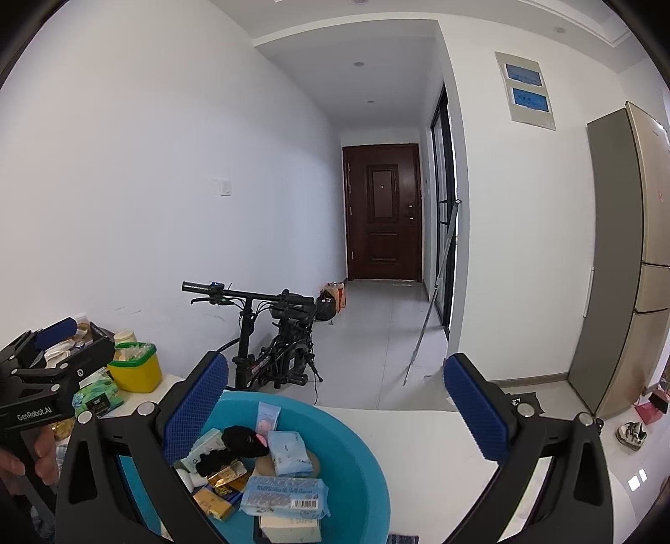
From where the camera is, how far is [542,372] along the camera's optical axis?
1.358 metres

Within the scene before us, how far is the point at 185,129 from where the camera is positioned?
991mm

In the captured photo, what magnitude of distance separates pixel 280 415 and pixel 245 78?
6.650 feet

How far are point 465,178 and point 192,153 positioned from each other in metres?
1.513

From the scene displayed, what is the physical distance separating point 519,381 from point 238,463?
6.412ft

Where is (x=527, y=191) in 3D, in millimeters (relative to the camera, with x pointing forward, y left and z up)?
(1147, -1154, 526)

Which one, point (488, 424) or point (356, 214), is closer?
point (488, 424)

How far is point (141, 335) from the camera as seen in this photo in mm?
854

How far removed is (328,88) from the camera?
7.451 ft

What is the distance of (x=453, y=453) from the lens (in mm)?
283

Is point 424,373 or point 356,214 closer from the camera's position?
point 424,373

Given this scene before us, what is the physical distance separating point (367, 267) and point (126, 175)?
12.042ft

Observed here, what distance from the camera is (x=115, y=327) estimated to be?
728 mm

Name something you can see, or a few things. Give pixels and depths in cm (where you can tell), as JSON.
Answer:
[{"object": "refrigerator", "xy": [624, 260]}, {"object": "yellow bin", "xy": [136, 370], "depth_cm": 38.4}, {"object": "white table", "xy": [440, 452], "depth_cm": 29.0}]

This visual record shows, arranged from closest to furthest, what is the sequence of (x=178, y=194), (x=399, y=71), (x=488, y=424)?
(x=488, y=424), (x=178, y=194), (x=399, y=71)

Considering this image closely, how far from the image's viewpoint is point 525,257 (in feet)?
4.084

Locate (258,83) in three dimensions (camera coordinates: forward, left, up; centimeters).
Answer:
(151.2, 59.0, 154.0)

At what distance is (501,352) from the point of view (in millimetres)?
1429
